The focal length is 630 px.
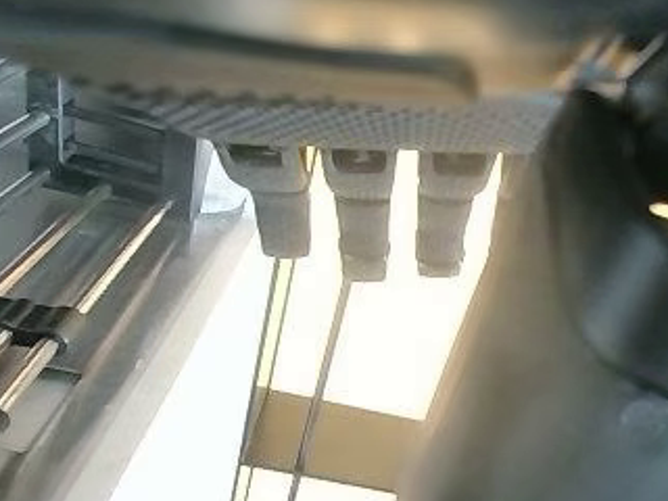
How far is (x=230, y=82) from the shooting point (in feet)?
0.214

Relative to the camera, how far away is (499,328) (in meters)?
0.049

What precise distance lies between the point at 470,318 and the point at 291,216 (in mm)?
98

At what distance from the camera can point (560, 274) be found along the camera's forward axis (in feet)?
0.149

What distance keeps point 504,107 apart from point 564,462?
0.053m

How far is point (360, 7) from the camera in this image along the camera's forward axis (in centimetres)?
5.3

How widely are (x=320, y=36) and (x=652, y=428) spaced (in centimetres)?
4.1

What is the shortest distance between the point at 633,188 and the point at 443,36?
0.020 meters

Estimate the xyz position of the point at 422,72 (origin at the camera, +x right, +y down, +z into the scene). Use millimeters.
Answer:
(8, -16, 59)

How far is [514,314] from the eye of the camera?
0.048 m

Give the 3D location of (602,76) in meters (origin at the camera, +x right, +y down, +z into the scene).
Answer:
(0.023, -0.015, 0.054)

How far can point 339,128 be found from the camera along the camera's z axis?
0.094 m

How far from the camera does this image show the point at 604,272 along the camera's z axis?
0.043 meters

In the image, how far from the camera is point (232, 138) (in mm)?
106

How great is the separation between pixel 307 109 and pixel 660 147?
0.051 meters

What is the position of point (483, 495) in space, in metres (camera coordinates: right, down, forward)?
(0.012, 0.020, 0.049)

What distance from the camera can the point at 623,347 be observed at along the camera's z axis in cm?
4.2
